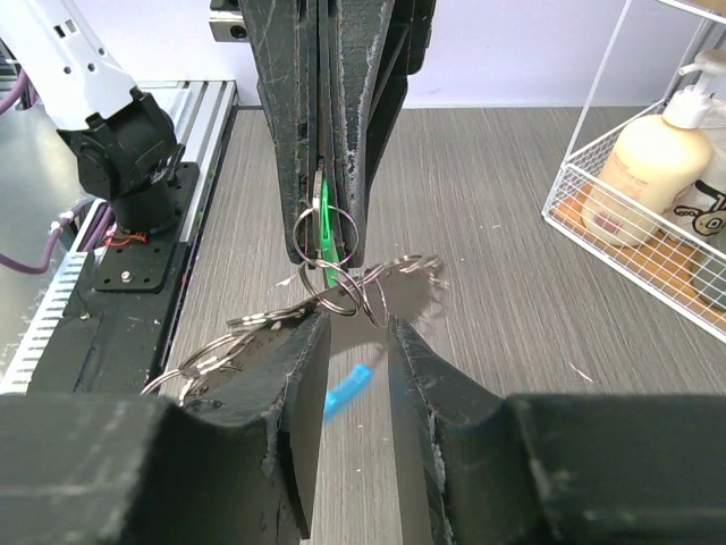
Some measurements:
Out of pixel column 689, row 215 and pixel column 622, row 520, the one further from the camera is pixel column 689, row 215.
Measured from the camera, the closer of pixel column 352, row 504 and pixel column 492, row 274 is pixel column 352, row 504.
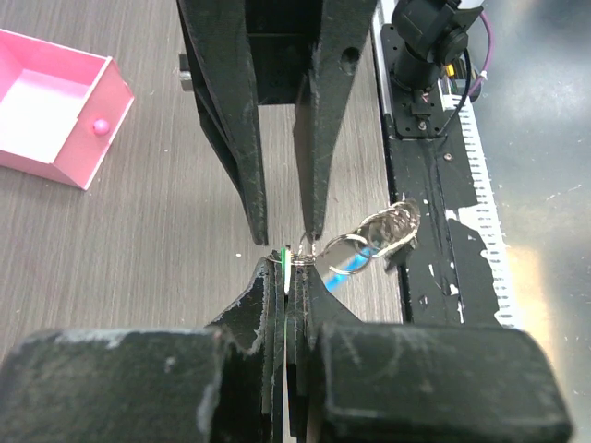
Measured from the camera, the closer of pixel column 244, row 102 and pixel column 3, row 127 is pixel column 244, row 102.
